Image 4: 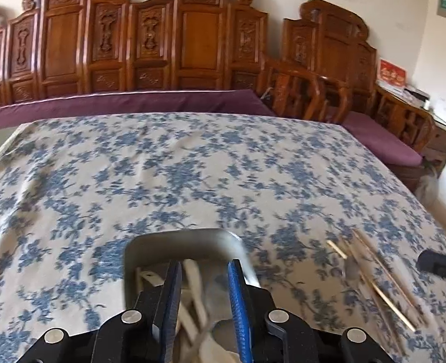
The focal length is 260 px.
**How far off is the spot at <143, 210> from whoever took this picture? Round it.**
35 centimeters.

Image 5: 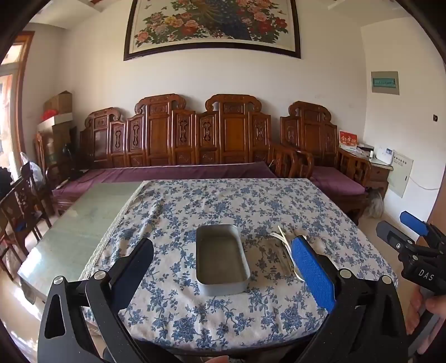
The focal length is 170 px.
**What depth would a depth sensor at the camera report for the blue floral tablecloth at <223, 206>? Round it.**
70 centimeters.

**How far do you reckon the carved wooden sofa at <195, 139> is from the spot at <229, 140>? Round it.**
32 centimeters.

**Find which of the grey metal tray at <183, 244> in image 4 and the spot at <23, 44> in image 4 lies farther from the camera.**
The spot at <23, 44> in image 4.

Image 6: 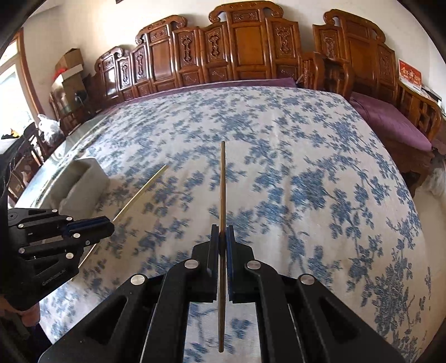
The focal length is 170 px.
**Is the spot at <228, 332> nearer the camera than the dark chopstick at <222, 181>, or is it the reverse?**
The spot at <228, 332>.

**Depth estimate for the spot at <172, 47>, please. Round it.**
96 centimeters.

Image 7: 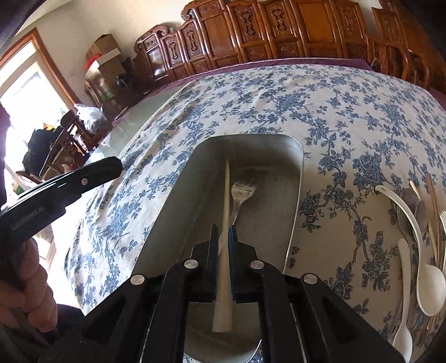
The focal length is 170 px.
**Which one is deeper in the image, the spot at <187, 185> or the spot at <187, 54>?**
The spot at <187, 54>.

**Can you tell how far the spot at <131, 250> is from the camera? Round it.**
21 centimeters.

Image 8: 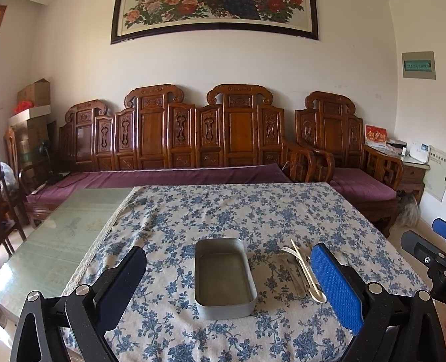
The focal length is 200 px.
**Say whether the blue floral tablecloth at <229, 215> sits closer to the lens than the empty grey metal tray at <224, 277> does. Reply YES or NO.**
NO.

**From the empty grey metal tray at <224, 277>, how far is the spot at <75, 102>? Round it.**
203 centimeters.

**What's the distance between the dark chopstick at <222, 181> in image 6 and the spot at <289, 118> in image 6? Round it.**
25 centimeters.

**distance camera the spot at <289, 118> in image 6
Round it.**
32 centimeters.

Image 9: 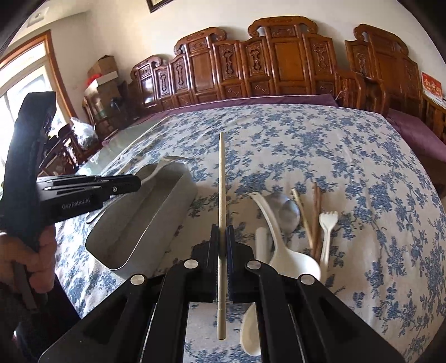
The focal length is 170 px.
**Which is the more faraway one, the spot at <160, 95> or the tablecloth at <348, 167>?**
The spot at <160, 95>.

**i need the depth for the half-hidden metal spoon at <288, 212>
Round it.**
22 centimeters.

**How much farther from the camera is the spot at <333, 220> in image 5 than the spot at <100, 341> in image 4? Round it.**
54 centimeters.

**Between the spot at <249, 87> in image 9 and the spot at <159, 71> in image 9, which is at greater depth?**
The spot at <159, 71> in image 9.

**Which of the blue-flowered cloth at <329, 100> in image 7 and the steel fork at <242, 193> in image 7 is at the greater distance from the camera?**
The blue-flowered cloth.

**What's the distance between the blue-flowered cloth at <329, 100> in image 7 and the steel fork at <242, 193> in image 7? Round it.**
27 centimeters.

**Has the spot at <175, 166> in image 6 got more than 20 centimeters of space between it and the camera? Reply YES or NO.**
YES.

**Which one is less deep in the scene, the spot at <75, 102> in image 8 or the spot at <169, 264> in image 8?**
The spot at <169, 264> in image 8.

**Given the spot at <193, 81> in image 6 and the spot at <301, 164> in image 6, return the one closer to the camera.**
The spot at <301, 164> in image 6.

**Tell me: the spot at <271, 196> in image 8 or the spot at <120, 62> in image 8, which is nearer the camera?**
The spot at <271, 196> in image 8.

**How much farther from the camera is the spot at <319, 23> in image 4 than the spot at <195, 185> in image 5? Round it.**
34 centimeters.

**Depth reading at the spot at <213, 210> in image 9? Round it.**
27 centimeters.

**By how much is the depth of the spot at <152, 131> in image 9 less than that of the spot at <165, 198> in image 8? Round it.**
18 centimeters.

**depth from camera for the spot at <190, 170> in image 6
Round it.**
25 centimeters.

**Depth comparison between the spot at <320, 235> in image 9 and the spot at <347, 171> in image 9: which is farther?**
The spot at <347, 171> in image 9.

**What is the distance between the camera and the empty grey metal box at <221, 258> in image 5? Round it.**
45 centimeters.

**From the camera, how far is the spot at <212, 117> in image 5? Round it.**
147 centimeters.

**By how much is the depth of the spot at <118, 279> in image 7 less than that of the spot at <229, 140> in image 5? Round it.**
133 centimeters.

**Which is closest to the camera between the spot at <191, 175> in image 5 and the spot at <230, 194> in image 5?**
The spot at <230, 194> in image 5.

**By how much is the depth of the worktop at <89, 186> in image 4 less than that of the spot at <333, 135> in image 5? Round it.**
113 centimeters.

